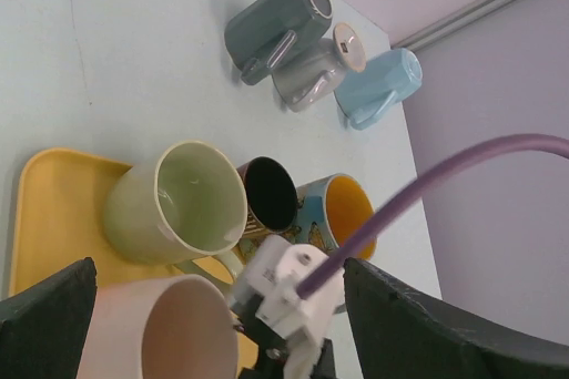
Question: From the point of view of a person staring straight into this camera, is the green mug toward their left or right?
Answer: right

Question: I want a half-size crop that excludes the green mug. Which half do I discard, left or right?
Answer: left

Question: If the arm reached for the image centre instead of the yellow tray near [40, 198], which way would it be off from the yellow tray near [40, 198], left or right?
Answer: right

Question: If the yellow tray near [40, 198] were shoved to the left across the picture, would it head toward the middle or the edge?
Answer: the edge

